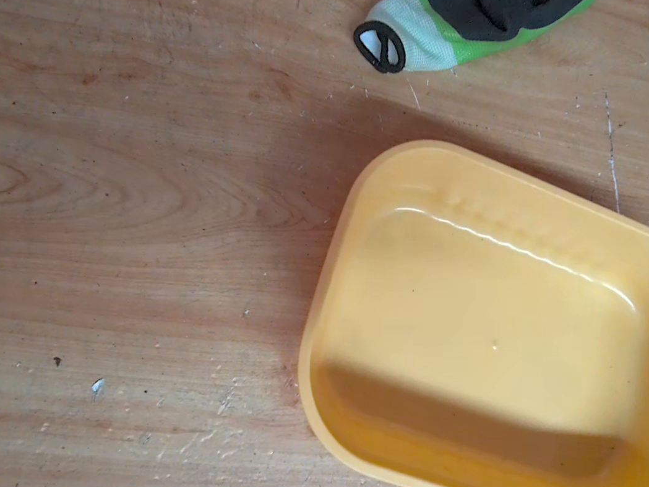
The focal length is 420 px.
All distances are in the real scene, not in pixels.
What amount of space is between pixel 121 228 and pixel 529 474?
0.30m

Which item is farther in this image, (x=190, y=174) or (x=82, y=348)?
(x=190, y=174)

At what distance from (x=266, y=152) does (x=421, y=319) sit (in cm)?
14.5

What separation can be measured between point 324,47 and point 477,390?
24.7cm

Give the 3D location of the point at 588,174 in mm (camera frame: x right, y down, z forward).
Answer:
(206, -50, 302)

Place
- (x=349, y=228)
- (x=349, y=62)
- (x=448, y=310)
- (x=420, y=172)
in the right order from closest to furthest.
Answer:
(x=349, y=228)
(x=420, y=172)
(x=448, y=310)
(x=349, y=62)

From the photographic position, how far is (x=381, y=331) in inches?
10.44

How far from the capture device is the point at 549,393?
261 millimetres

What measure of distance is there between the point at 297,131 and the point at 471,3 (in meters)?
0.16

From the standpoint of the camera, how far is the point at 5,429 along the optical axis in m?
0.25

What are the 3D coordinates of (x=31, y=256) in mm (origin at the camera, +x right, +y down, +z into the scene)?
(-165, 9, 267)

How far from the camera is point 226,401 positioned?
0.829ft

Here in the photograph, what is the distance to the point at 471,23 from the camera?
0.30 meters

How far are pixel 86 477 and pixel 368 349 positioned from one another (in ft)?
0.56

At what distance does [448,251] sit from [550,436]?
13.8 cm

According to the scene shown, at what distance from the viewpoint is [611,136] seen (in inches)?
12.24

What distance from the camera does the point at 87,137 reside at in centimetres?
28.5

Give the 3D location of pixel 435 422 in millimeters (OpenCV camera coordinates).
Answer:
(73, 109, 253)

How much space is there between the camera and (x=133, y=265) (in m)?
0.27

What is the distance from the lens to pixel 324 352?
259 millimetres

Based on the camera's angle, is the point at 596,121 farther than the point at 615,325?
Yes

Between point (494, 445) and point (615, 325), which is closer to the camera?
point (494, 445)

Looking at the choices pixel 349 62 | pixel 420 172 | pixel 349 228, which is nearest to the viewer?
pixel 349 228
